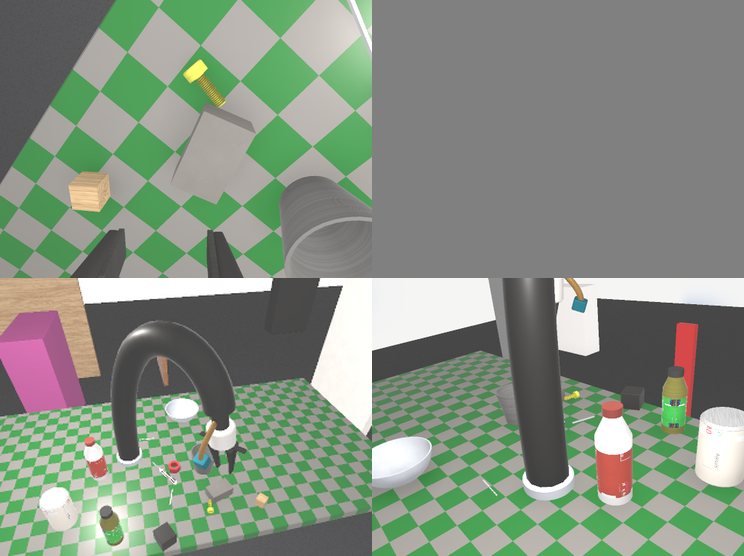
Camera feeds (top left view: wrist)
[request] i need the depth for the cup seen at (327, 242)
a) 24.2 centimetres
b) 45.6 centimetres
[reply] a) 24.2 centimetres
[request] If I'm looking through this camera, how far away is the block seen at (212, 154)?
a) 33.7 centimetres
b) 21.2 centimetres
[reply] b) 21.2 centimetres
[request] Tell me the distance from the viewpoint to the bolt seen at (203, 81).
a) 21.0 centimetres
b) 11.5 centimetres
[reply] a) 21.0 centimetres
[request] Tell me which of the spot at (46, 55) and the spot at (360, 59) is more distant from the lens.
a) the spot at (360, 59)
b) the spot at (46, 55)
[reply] b) the spot at (46, 55)
